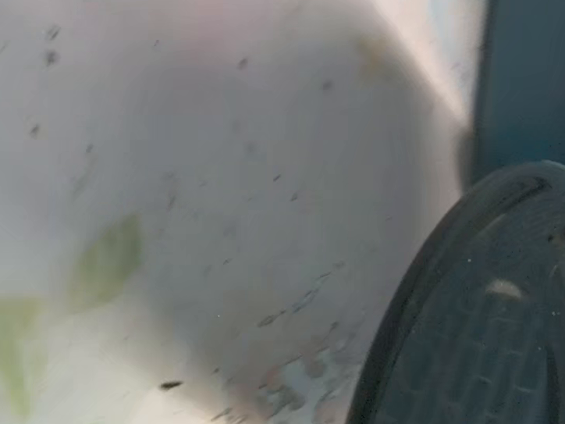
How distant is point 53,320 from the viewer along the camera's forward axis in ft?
0.496

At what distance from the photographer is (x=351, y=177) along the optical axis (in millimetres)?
215

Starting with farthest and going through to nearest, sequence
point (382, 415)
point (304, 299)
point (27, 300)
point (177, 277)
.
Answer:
point (304, 299), point (177, 277), point (27, 300), point (382, 415)

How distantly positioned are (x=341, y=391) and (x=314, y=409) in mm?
14

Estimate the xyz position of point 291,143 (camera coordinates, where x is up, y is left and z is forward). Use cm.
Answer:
(2.3, -0.4, 19.9)

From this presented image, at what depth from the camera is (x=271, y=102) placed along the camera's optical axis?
19.5 centimetres

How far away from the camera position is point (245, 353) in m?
0.183

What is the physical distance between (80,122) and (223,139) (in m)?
0.045

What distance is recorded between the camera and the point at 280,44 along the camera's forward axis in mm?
199

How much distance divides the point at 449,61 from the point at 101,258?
183mm

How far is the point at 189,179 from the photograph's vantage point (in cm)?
17.6

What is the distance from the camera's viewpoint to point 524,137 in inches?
8.69

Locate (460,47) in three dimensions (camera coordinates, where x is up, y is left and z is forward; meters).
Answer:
(0.075, -0.089, 0.259)

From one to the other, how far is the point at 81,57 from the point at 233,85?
4.9 cm

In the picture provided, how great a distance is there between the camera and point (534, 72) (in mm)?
225

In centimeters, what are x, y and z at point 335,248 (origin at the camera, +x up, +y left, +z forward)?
(-1.5, -2.2, 20.8)

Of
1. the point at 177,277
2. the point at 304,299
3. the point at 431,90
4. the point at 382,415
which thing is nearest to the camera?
the point at 382,415

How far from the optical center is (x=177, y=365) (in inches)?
6.67

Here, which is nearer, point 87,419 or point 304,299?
point 87,419

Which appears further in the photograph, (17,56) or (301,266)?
(301,266)

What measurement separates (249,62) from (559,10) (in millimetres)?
136

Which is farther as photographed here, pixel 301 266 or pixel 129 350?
pixel 301 266

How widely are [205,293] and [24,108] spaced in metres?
0.073
